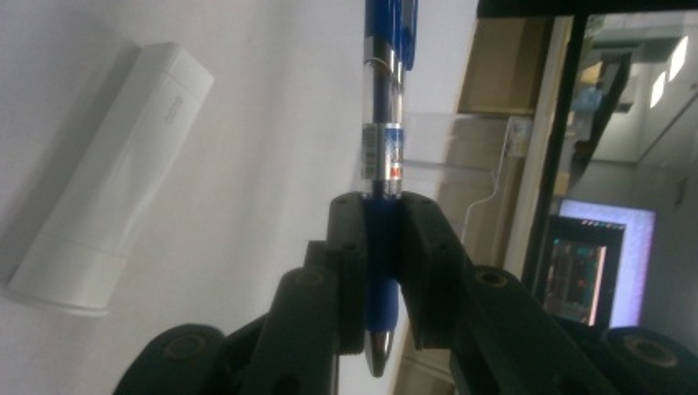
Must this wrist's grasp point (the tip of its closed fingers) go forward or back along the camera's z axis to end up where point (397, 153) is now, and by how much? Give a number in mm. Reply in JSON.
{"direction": "back", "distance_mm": 25}

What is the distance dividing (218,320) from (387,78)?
0.15 m

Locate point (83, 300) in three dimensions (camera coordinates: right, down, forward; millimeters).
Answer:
(-76, 29, 101)

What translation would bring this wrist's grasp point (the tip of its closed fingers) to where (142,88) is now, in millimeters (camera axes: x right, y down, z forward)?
(-75, -42, 2)

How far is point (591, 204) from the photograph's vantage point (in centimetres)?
340.0

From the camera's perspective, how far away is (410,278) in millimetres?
78

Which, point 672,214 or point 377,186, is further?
point 672,214

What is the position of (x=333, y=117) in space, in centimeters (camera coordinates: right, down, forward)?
(-1.0, -5.4, 24.0)

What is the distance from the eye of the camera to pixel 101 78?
11.7 centimetres

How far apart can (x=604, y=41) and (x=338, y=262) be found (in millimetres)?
4221

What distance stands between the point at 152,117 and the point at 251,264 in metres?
0.10

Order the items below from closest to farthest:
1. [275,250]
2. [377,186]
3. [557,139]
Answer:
[377,186] → [275,250] → [557,139]

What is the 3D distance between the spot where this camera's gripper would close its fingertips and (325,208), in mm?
140

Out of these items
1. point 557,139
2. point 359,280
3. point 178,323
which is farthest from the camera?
point 557,139

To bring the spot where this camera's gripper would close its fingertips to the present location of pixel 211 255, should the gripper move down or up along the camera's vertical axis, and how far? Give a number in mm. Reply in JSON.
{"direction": "down", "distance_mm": 21}

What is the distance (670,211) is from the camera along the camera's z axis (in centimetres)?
304.7

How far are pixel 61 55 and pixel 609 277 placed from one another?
5.906 feet

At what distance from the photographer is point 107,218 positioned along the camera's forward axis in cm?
10.6

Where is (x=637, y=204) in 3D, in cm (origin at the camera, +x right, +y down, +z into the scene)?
(260.4, 6.7, 319.3)

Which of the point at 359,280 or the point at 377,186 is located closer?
the point at 359,280

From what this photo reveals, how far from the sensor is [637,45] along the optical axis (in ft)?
10.45

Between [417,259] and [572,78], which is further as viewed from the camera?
[572,78]

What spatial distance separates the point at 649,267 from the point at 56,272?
4021mm

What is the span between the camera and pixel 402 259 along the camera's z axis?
0.280 feet

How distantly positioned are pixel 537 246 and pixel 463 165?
87.0 centimetres

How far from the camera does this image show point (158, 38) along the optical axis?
13.1 centimetres

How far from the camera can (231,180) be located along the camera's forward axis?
0.17 m
